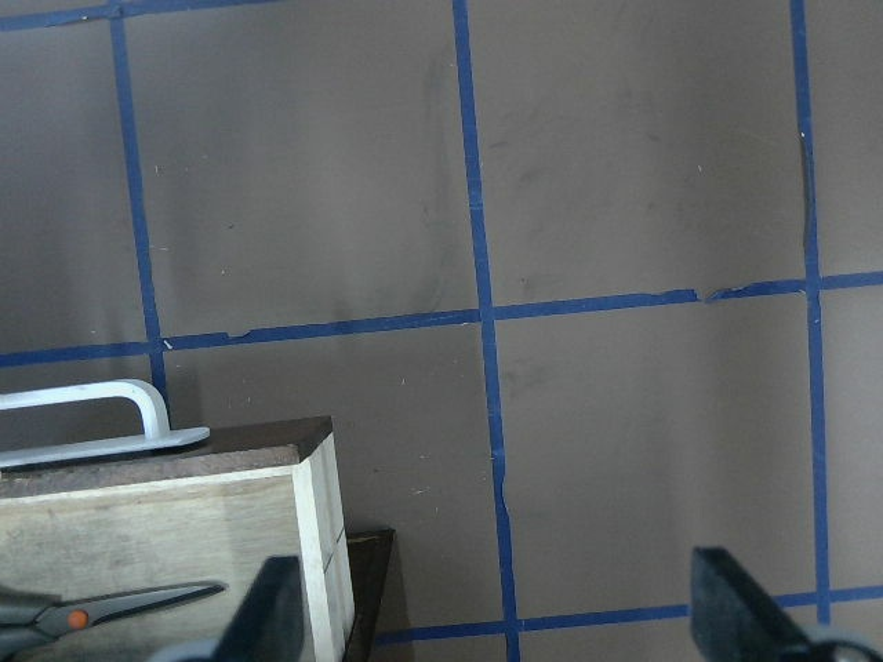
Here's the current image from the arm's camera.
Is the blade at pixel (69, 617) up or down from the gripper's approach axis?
Down.
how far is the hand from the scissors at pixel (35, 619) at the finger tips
Approximately 0.324 m.
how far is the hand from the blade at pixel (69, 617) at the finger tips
Approximately 0.310 m.
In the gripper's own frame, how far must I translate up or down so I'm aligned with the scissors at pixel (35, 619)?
Down 0.121 m.
